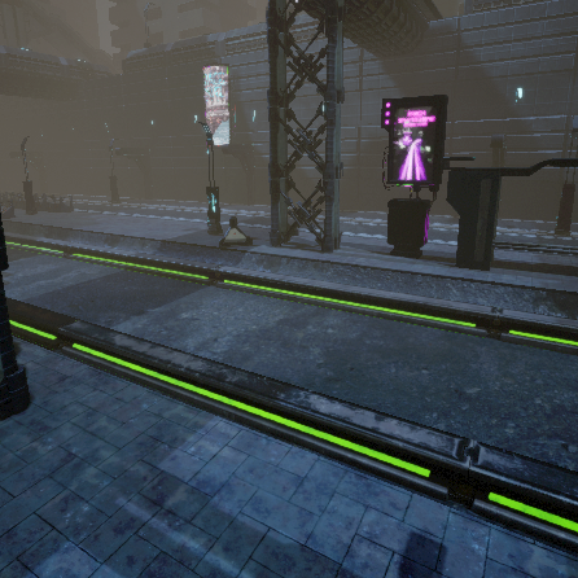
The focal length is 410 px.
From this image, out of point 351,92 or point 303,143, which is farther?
point 351,92

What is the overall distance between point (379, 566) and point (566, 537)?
3137mm

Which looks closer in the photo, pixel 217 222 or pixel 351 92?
pixel 217 222

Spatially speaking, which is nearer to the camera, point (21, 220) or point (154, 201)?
point (21, 220)

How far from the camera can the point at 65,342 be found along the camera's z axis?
11252mm

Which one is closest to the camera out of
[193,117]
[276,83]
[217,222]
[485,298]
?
[485,298]

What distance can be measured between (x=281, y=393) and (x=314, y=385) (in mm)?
1818

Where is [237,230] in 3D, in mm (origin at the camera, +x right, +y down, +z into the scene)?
(-2444, -2836, 19143)

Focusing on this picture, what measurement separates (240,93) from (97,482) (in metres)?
32.2

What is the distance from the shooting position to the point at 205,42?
32627 mm

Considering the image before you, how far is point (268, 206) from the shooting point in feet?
108

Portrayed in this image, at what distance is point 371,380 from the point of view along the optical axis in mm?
10036

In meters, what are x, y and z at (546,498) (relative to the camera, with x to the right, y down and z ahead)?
(3.38, 2.72, 6.00)

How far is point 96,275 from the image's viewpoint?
18.2 m

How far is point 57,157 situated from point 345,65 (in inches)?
1394

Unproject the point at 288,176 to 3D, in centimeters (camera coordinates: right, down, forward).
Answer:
(-7, -520, 1858)

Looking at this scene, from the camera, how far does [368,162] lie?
2879 centimetres

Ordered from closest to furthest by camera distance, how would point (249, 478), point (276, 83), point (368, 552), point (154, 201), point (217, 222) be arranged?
point (368, 552) → point (249, 478) → point (276, 83) → point (217, 222) → point (154, 201)

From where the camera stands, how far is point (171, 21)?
49.2 meters

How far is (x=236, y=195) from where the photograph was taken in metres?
35.1

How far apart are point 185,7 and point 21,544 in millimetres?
58811

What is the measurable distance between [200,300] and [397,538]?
37.8 feet

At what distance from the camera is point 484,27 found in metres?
23.4
